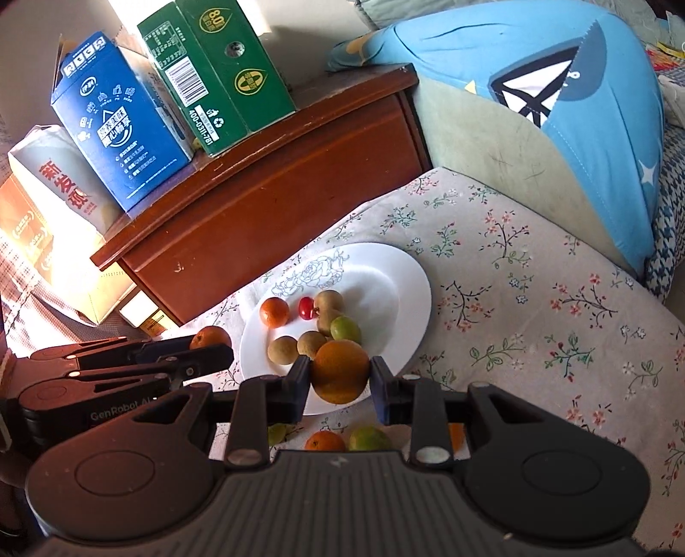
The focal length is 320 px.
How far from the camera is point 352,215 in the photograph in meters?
0.43

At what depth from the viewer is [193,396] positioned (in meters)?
0.08

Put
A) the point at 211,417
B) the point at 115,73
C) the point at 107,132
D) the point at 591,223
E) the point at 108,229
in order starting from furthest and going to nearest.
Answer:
1. the point at 108,229
2. the point at 107,132
3. the point at 115,73
4. the point at 591,223
5. the point at 211,417

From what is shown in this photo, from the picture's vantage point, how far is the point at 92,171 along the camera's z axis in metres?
0.41

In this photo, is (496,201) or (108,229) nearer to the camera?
(496,201)

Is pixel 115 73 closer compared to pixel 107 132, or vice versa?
pixel 115 73

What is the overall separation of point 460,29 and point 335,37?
48.6 cm

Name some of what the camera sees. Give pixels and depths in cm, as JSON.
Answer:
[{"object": "plate", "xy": [407, 279], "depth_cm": 29.9}, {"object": "green fruit", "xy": [369, 438], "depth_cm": 19.6}]

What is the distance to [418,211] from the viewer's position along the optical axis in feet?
1.23

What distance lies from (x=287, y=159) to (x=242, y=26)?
17.5 cm

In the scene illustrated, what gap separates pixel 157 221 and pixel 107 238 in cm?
8.6

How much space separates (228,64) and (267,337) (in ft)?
0.98

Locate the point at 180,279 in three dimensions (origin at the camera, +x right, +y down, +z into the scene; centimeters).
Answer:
(-21.9, -1.2, 40.5)

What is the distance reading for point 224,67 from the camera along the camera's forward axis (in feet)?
0.86

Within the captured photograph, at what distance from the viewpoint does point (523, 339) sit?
21.0cm

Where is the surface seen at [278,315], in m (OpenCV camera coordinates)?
(-0.062, 0.029, 0.326)

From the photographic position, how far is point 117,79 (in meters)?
0.29

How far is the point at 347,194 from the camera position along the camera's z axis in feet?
1.38
